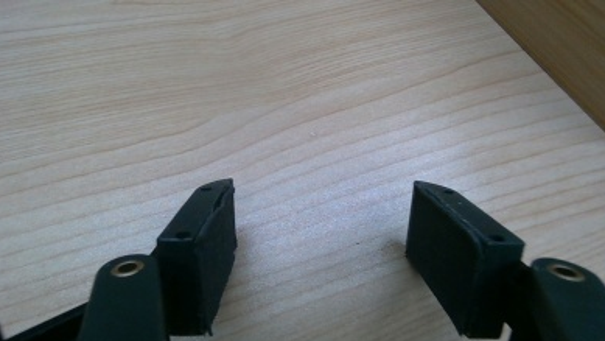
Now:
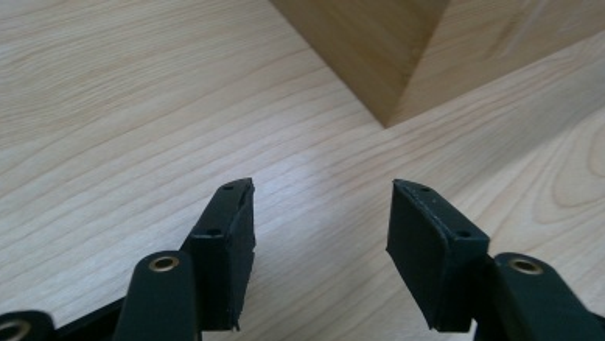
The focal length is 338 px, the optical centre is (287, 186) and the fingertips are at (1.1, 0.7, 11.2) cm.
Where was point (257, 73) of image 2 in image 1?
[464, 71]
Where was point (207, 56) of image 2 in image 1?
[409, 48]
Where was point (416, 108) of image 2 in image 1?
out of view
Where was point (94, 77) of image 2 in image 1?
[303, 56]
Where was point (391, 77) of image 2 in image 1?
out of view
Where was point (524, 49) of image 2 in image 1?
out of view
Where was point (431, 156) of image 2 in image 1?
out of view
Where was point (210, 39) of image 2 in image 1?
[412, 32]
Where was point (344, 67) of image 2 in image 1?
[574, 73]
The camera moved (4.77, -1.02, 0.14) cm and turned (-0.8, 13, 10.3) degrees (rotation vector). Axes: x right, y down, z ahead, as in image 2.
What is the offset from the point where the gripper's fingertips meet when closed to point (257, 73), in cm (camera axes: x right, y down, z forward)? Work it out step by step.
Same point in image 1: (464, 71)
Lens distortion: small
With the camera's turn undone = (464, 71) rotated by (0.8, -13, -10.3) degrees = (355, 54)
Shift in x = 355 - 257 = 98 px
Pixels from centre = 355 - 287 = 68 px
Depth = (focal length × move right - pixels from centre × move ahead) / shift = (338 × 4.77 - 68 × 0.14) / 98 = (1612.26 - 9.52) / 98 = 1602.74 / 98 = 16.4 cm
Right of the camera = (x - centre x) × depth / focal length = (257 - 287) × 16.4 / 338 = -1.5 cm
Down from the camera = (y - centre y) × depth / focal length = (73 - 186) × 16.4 / 338 = -5.5 cm
From the fingertips = (right, down, depth) - fingertips = (-1.5, -5.5, 16.4) - (1.1, 0.7, 11.2) = (-2.6, -6.2, 5.2) cm
If I closed now, would that point be between the fingertips? no
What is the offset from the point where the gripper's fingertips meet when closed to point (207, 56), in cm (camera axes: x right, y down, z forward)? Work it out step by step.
Same point in image 1: (409, 48)
Lens distortion: small
With the camera's turn undone = (409, 48) rotated by (0.8, -13, -10.3) degrees = (303, 37)
Shift in x = 303 - 207 = 96 px
Pixels from centre = 303 - 287 = 16 px
Depth = (focal length × move right - pixels from centre × move ahead) / shift = (338 × 4.77 - 16 × 0.14) / 96 = (1612.26 - 2.24) / 96 = 1610.02 / 96 = 16.8 cm
Right of the camera = (x - centre x) × depth / focal length = (207 - 287) × 16.8 / 338 = -4.0 cm
Down from the camera = (y - centre y) × depth / focal length = (56 - 186) × 16.8 / 338 = -6.5 cm
From the fingertips = (right, down, depth) - fingertips = (-4.0, -6.5, 16.8) - (1.1, 0.7, 11.2) = (-5.1, -7.2, 5.6) cm
If I closed now, would that point be between the fingertips? no
